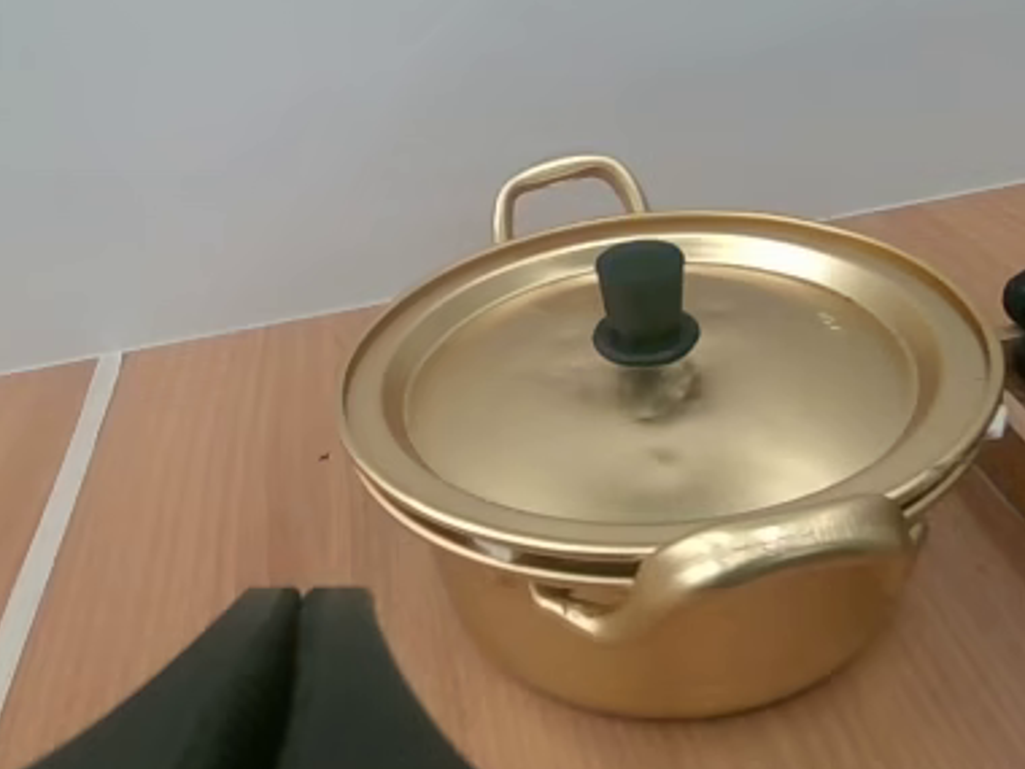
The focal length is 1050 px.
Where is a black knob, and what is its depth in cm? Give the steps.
Location: (648, 330)
Endpoints: (646, 241), (646, 365)
Span in pixels = 365 - 241 = 124 px
Actual span ≈ 3.2 cm
Depth = focal length · actual span / span in pixels = 1050 · 3.2 / 124 = 27.1 cm
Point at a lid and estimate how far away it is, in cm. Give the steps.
Location: (751, 365)
Endpoints: (345, 440), (978, 320)
Span in pixels = √((978 - 345)² + (440 - 320)²) = 644 px
Actual span ≈ 16.7 cm
Depth = focal length · actual span / span in pixels = 1050 · 16.7 / 644 = 27.2 cm
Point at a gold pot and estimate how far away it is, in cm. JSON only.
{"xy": [672, 500], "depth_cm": 23.1}
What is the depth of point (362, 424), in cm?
28.2
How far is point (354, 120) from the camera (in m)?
0.454
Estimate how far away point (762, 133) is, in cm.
46.6
